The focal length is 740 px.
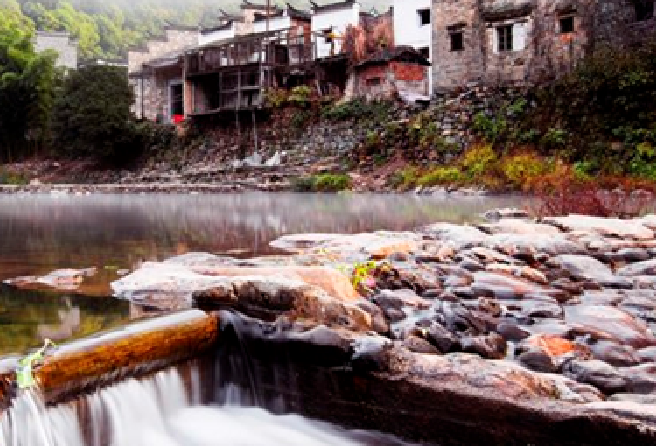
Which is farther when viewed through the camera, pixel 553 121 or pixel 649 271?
pixel 553 121

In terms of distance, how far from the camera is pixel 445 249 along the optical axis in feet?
25.6

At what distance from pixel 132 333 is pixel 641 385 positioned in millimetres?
2561

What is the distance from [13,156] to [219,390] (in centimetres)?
4068

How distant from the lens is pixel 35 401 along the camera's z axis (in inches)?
125

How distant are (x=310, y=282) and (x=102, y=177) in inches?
1277

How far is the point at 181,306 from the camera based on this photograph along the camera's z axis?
4966 mm

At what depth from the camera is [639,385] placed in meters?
3.76

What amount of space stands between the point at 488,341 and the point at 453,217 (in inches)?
381

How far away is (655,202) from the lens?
16873 millimetres

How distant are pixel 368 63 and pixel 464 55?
4.03 meters

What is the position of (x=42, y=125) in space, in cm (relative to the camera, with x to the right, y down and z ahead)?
(-1584, -544, 3935)

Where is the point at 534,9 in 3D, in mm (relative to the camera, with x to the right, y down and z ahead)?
(7308, -7661, 27129)

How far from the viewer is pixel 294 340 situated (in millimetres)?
4008

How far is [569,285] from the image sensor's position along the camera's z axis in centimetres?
652

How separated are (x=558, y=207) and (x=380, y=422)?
32.5ft

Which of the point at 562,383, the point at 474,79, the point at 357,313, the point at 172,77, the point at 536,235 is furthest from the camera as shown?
the point at 172,77

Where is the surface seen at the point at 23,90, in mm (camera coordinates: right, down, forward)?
(-16669, -7285, 38672)

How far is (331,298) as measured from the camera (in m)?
4.40

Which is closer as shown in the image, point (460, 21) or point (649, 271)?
point (649, 271)

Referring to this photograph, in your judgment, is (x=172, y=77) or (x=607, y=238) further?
(x=172, y=77)

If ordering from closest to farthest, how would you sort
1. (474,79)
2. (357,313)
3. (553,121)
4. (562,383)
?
(562,383) < (357,313) < (553,121) < (474,79)

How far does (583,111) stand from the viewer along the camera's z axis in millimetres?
23370
